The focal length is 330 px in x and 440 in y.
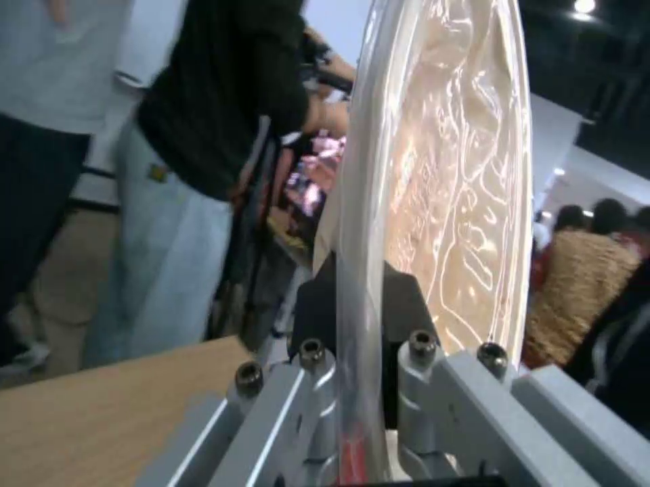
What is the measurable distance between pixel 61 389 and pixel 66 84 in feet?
1.843

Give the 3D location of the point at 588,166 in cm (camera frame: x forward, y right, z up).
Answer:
(437.7, 353.1, 88.0)

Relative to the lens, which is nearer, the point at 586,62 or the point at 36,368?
the point at 36,368

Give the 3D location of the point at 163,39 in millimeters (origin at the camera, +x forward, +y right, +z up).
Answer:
(1811, -895, 894)

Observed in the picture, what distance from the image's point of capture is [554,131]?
4.410 metres

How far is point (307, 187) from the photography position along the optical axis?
4.715 ft

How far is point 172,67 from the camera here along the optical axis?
797mm

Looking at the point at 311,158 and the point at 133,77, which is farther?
the point at 133,77

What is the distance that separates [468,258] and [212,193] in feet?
2.543

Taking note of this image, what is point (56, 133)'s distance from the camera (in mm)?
762

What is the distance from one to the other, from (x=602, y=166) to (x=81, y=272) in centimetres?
564.8

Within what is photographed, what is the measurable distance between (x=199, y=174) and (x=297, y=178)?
0.680 meters

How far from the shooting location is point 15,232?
0.778m

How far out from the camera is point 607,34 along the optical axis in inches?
148.83

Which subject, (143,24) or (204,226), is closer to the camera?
(204,226)

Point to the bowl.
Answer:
(440, 182)

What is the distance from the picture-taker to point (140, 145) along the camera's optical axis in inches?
31.53

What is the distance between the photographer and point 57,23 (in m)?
0.683
